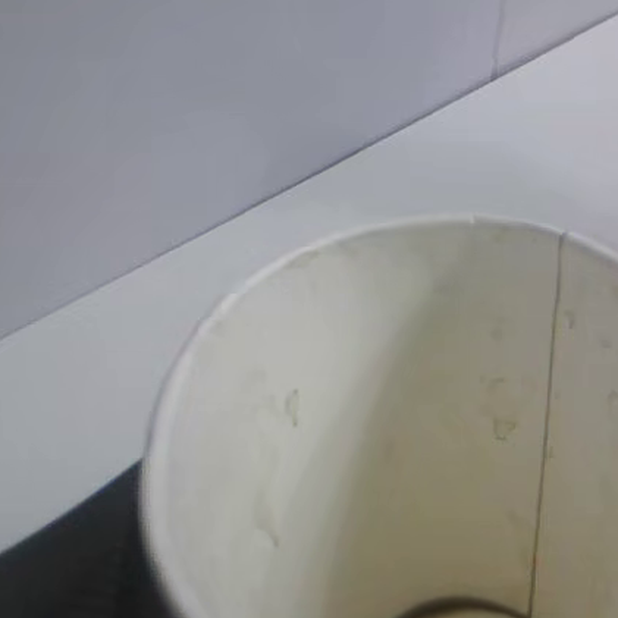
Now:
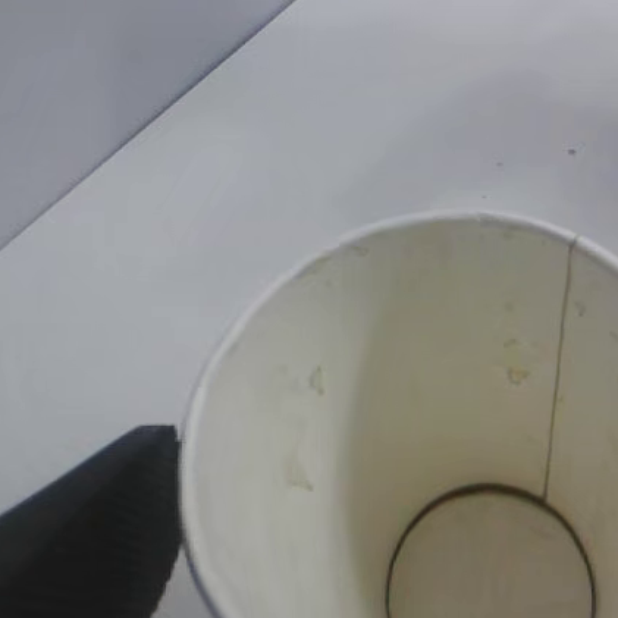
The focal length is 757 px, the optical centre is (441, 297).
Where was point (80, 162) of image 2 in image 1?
[231, 202]
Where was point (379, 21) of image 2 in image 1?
[485, 148]
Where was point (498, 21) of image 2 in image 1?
[576, 176]
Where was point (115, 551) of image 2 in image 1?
on the gripper
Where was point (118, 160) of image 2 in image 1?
[258, 206]
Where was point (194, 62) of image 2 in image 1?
[335, 145]
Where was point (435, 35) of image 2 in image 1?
[524, 173]
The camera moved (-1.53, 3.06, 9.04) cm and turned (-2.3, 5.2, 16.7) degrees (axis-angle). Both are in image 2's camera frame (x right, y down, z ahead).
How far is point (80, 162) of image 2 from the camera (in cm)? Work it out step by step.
Same point in image 1: (231, 202)
Lens distortion: small
Corrected for the turn = (231, 202) rotated by (2.3, -5.2, -16.7) degrees = (131, 245)
Disparity in y = 245 − 162 = 83 px
Pixels from centre = 245 − 297 = -52 px
Depth = (focal length × move down − pixels from centre × move ahead) / disparity = (757 × 3.06 − (-52) × 9.04) / 83 = (2316.42 − (-470.08)) / 83 = 2786.5 / 83 = 33.6 cm
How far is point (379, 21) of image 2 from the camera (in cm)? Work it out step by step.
Same point in image 1: (485, 148)
Lens distortion: small
Corrected for the turn = (485, 148) rotated by (2.3, -5.2, -16.7) degrees = (368, 120)
Disparity in y = 120 − 21 = 99 px
Pixels from centre = 120 − 297 = -177 px
Depth = (focal length × move down − pixels from centre × move ahead) / disparity = (757 × 3.06 − (-177) × 9.04) / 99 = (2316.42 − (-1600.08)) / 99 = 3916.5 / 99 = 39.6 cm
